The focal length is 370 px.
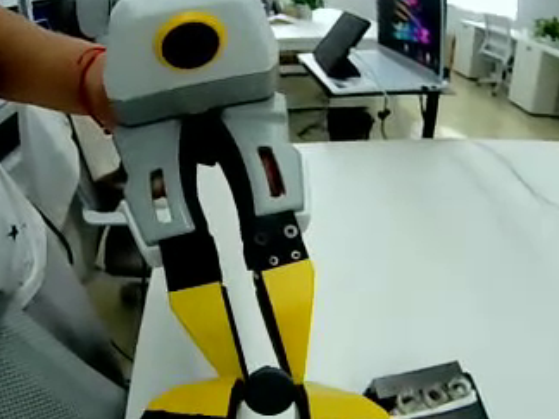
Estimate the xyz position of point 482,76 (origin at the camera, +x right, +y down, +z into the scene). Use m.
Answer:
(2.330, -1.495, 3.521)

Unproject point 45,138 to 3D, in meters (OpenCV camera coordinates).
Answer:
(-0.527, -0.160, 0.695)

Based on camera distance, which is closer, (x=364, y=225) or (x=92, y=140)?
(x=364, y=225)

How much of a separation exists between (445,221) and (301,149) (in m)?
0.299

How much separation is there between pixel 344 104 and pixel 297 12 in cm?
86.6

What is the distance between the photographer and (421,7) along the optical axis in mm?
656

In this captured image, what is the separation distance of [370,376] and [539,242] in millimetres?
346

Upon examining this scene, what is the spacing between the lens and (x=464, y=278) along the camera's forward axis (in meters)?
0.398

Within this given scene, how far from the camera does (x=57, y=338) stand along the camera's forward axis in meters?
0.270

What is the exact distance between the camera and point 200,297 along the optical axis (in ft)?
0.426

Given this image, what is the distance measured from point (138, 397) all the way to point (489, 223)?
19.80 inches

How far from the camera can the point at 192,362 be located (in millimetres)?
317

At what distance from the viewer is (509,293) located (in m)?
0.371

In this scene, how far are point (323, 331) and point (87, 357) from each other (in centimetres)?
24.2

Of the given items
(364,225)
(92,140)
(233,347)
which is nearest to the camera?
(233,347)

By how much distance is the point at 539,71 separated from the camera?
101.74 inches

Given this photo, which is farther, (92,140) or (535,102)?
(535,102)

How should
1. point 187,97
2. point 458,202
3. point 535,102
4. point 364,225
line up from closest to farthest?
point 187,97 → point 364,225 → point 458,202 → point 535,102

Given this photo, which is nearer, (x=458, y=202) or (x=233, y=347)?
(x=233, y=347)

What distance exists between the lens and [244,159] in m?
0.156

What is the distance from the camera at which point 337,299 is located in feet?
1.255

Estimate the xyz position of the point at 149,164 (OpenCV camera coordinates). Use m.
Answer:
(-0.056, -0.019, 0.150)

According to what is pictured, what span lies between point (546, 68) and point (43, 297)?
3802 mm
